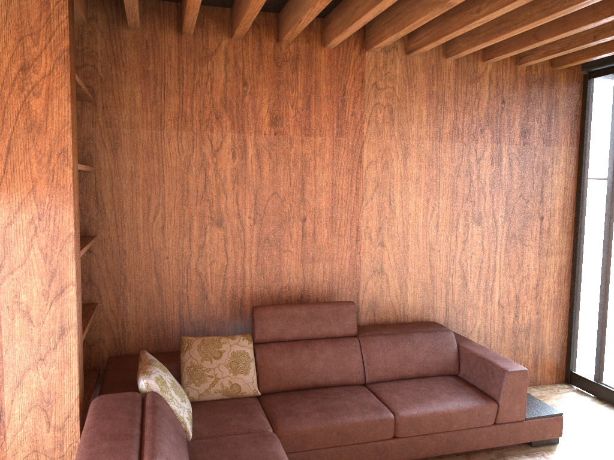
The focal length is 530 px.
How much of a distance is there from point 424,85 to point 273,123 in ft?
3.41

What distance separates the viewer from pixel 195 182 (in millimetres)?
3086

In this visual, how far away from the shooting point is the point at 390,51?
3.36m

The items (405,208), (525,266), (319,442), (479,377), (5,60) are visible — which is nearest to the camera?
(5,60)

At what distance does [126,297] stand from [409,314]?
1.80 metres

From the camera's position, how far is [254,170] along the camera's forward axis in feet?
10.4

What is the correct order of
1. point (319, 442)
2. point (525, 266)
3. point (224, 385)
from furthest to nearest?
point (525, 266)
point (224, 385)
point (319, 442)

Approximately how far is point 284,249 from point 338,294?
47 centimetres

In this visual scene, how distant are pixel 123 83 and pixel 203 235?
95 cm

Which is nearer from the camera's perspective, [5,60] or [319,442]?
[5,60]

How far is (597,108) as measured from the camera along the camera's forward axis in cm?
370

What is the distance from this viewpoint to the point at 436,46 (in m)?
3.44

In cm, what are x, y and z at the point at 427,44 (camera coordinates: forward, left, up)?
(314, -66, 112)

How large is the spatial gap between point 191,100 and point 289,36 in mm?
664

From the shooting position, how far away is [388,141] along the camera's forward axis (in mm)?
3412

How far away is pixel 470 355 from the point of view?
10.5ft

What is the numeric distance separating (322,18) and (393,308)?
6.19 feet

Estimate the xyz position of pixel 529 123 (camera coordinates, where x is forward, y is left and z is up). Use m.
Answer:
(3.70, -1.49, 0.76)

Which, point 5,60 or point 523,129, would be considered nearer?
point 5,60

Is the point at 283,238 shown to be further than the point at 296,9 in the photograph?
Yes

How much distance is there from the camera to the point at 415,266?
3551mm

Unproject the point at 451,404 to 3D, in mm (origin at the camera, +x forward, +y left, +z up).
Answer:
(2837, -723, -916)

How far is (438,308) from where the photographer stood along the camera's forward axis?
3632 mm
